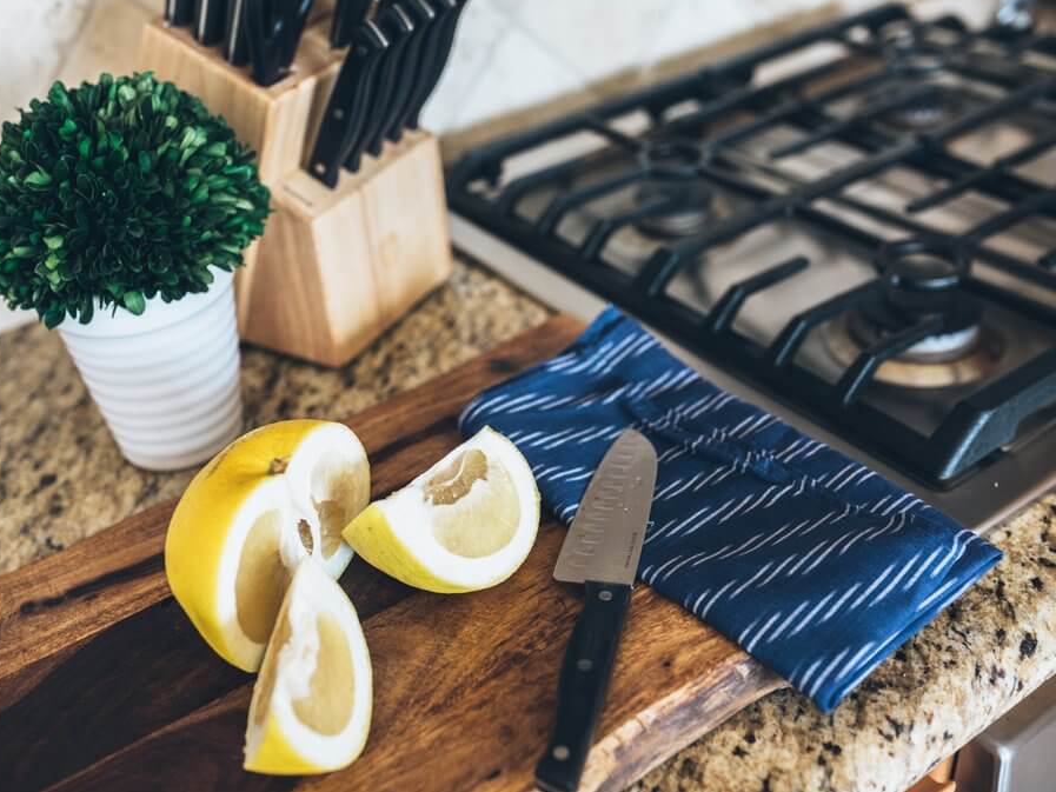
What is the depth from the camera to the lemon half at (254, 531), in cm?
52.9
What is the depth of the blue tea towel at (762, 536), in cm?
60.0
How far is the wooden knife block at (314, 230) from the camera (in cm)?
78.5
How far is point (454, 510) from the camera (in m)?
0.563
